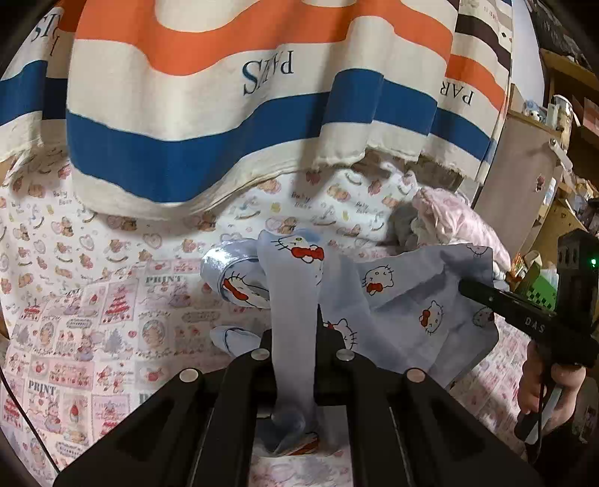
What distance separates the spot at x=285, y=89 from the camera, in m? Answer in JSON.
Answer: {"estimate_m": 0.24}
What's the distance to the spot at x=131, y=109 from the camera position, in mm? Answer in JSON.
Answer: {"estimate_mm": 134}
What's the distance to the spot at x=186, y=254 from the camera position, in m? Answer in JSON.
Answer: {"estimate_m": 0.34}
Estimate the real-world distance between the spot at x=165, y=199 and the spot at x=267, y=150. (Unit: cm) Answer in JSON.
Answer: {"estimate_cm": 15}
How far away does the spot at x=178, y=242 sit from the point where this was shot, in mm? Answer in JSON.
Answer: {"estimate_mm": 327}
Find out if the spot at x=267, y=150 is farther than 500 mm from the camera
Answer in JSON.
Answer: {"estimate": false}
